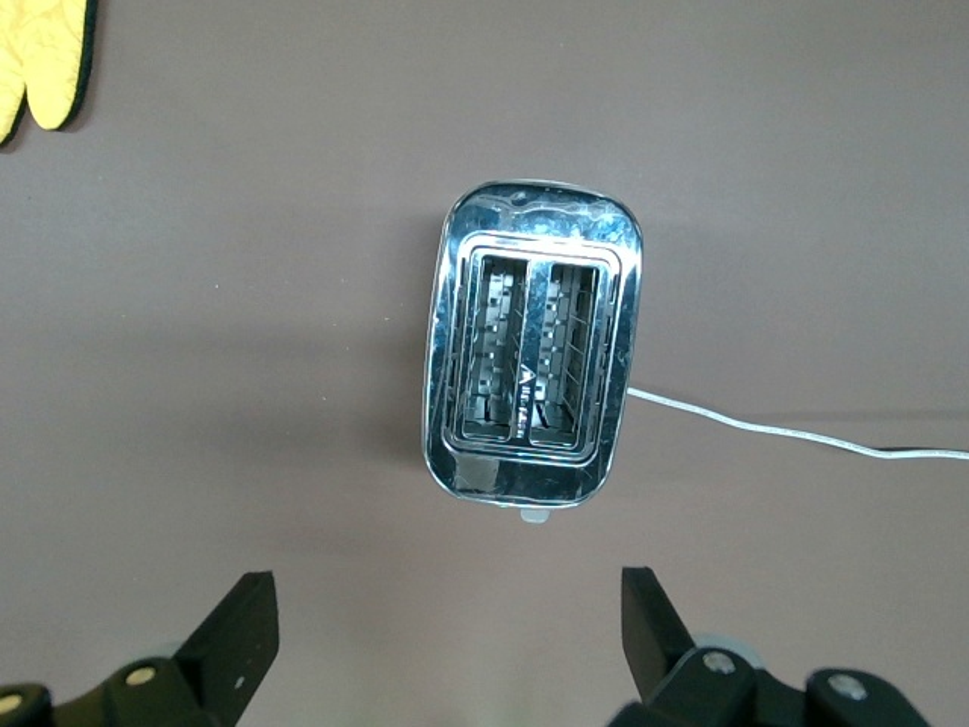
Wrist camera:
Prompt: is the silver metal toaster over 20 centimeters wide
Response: Nope

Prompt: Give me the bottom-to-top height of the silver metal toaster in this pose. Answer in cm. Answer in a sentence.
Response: It's 18.2 centimeters tall.

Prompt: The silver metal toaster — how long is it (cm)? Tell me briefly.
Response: 24.8 centimeters.

